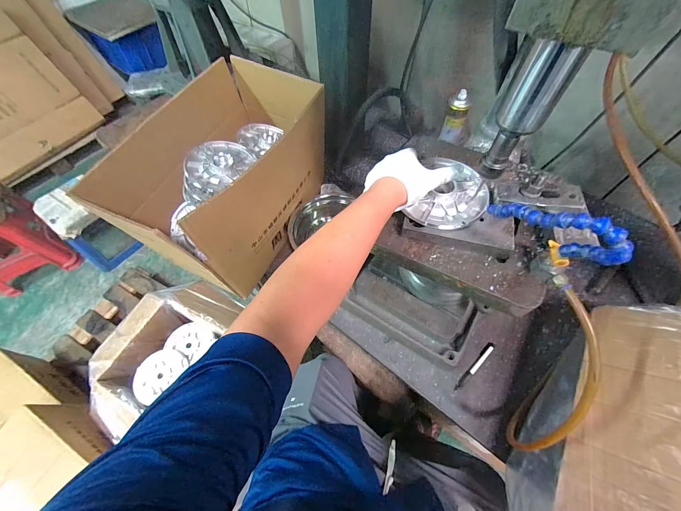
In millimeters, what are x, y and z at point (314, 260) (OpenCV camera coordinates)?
(-29, 5, 316)

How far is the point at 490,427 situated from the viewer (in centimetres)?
57.5

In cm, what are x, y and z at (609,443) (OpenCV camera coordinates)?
(39.4, 27.6, 42.0)

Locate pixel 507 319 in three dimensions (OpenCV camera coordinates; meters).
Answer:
(0.389, 0.150, 0.670)

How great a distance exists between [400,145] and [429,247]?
748 millimetres

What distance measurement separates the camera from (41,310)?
1444 mm

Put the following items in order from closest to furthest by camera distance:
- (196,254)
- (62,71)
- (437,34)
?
(196,254) < (437,34) < (62,71)

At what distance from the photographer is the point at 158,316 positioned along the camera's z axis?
2.713 feet

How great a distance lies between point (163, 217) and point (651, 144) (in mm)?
1349

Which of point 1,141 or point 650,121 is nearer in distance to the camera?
point 650,121

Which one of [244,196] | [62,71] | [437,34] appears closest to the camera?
[244,196]

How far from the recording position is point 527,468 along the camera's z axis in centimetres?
50.0

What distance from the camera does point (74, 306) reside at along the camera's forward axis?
1436mm

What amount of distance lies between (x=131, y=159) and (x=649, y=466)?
101.5cm

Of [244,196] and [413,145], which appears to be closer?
[244,196]

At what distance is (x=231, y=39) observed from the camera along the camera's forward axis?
75.6 cm

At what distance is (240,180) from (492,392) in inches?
25.97

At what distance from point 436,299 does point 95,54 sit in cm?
253.8

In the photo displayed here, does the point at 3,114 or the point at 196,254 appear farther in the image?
the point at 3,114

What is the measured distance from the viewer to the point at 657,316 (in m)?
0.491

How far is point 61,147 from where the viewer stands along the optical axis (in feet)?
5.635

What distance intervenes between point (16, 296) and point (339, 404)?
1833mm

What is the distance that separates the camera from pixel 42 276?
4.966 feet
